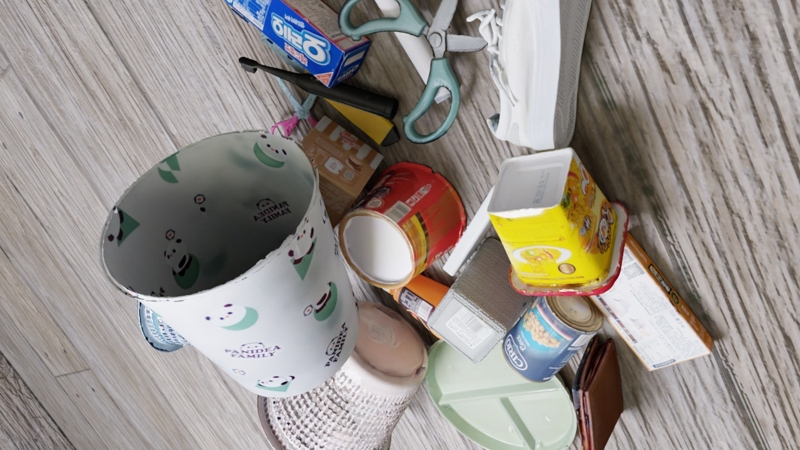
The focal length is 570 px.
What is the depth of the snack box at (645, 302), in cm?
62.9
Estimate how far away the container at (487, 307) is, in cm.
68.7
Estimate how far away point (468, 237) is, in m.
0.659
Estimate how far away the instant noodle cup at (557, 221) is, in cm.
57.0
